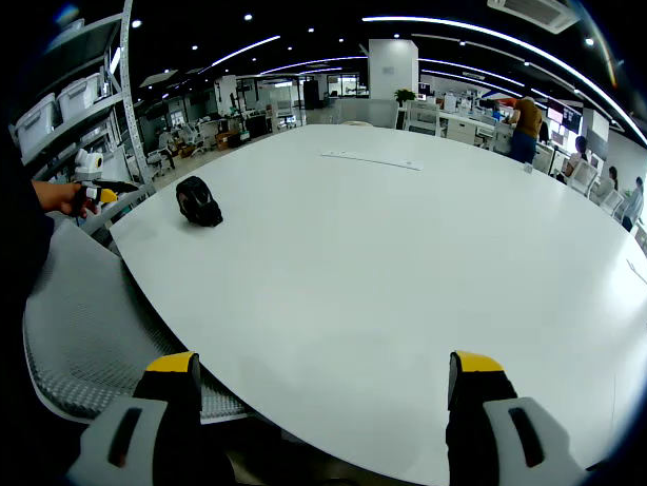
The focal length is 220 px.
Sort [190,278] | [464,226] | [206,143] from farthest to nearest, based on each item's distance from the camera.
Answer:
[206,143] > [464,226] > [190,278]

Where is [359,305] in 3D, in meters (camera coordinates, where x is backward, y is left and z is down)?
(-0.224, -0.038, 0.065)

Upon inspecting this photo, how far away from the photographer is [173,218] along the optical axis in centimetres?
41.4

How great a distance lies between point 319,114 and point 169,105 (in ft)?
13.862

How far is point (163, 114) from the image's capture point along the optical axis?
4.038 meters

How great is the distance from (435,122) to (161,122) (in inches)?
241.20

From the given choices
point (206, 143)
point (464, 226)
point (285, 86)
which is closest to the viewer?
point (464, 226)

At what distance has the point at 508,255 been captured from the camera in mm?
258

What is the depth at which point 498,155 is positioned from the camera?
75.3cm

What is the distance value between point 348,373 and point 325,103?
6572 mm

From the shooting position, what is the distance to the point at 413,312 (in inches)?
8.26

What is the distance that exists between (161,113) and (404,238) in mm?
6680

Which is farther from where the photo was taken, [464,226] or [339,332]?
[464,226]

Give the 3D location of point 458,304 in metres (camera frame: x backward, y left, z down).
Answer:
(-0.209, -0.151, 0.067)

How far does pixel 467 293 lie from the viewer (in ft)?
0.716

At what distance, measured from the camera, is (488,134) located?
2.151 metres

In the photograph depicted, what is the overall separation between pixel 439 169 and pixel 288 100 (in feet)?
19.339

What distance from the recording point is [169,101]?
4048 mm

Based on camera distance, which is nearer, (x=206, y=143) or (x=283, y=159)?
(x=283, y=159)

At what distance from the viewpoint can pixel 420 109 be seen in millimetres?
2250

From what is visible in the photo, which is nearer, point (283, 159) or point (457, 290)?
point (457, 290)

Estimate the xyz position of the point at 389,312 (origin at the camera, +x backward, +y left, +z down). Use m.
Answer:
(-0.213, -0.067, 0.071)

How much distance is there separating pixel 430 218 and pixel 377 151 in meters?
0.400
